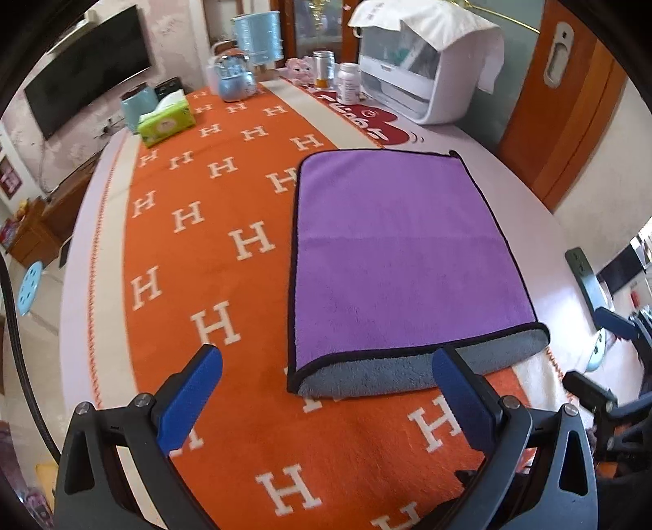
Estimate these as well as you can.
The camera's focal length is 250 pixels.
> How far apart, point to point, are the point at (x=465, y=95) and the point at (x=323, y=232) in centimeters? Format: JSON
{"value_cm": 46.1}
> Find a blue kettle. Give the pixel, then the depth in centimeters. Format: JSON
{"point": [234, 78], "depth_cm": 45.6}
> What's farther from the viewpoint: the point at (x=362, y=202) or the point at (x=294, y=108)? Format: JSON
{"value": "point at (x=294, y=108)"}
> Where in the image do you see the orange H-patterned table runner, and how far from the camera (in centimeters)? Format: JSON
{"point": [212, 253], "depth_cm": 27.7}
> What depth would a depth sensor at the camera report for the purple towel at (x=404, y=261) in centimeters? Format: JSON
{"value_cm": 26.5}
